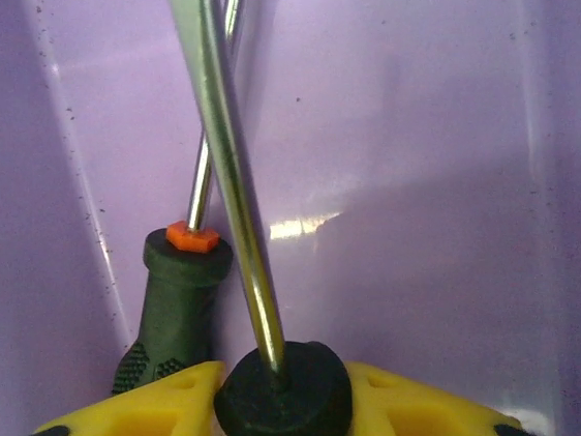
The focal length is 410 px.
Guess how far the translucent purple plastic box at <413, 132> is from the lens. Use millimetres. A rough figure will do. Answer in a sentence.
The translucent purple plastic box at <413, 132> sits 99 millimetres from the camera.

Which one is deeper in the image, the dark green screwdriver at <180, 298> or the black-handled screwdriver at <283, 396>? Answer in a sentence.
Between the black-handled screwdriver at <283, 396> and the dark green screwdriver at <180, 298>, the object deeper in the scene is the dark green screwdriver.

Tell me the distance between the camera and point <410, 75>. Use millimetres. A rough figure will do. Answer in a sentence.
From the viewpoint of this photo, point <410, 75> is 96 millimetres away.

